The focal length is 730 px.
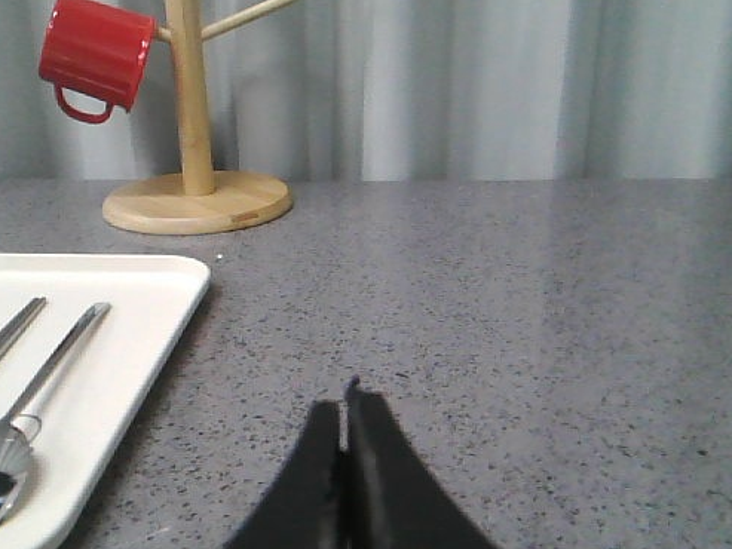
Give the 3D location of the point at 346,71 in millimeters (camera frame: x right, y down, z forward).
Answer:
(-17, -180, 646)

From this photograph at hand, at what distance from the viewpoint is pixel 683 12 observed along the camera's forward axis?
0.63 metres

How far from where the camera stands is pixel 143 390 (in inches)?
12.14

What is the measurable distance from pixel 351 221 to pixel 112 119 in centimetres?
26.5

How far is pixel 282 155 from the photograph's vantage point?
0.67 m

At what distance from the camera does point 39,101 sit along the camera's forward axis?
0.67 m

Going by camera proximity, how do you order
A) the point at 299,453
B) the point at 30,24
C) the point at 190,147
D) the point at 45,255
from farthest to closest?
the point at 30,24
the point at 190,147
the point at 45,255
the point at 299,453

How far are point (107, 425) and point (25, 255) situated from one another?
0.633 feet

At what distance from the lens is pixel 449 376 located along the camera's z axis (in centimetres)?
34.4

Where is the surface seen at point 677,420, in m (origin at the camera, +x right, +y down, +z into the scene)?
(0.129, 0.061, 0.314)

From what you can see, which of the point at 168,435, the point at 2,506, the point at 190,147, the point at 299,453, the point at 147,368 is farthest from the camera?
the point at 190,147

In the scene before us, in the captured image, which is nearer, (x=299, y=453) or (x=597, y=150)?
(x=299, y=453)

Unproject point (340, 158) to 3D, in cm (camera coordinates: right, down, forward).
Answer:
(-2.4, -10.9, 67.9)

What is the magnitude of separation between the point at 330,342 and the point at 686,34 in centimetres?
45.7

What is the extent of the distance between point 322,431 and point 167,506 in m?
0.18

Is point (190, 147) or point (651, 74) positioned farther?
point (651, 74)

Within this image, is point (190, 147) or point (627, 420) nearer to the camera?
point (627, 420)

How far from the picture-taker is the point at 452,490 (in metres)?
0.27

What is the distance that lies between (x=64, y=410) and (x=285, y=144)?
397 millimetres

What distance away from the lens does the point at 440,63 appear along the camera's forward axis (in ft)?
2.11

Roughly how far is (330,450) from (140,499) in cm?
19.3

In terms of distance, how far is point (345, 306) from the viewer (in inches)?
16.33

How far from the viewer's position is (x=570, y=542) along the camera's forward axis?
247 millimetres
